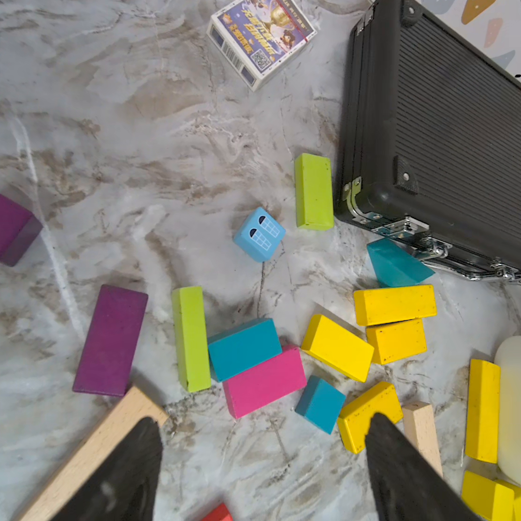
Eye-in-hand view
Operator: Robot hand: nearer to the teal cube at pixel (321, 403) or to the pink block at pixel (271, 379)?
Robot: The pink block
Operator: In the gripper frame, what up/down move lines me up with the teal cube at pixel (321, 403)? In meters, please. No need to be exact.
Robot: Down: 0.12 m
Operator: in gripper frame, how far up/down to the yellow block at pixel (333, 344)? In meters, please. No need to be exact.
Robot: Down: 0.09 m
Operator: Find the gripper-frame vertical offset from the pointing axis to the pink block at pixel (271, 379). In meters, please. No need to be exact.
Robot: Down: 0.09 m
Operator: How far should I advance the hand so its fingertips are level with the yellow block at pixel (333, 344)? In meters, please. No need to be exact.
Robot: 0.14 m
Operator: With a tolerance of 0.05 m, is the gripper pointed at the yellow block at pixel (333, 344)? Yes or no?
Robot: No
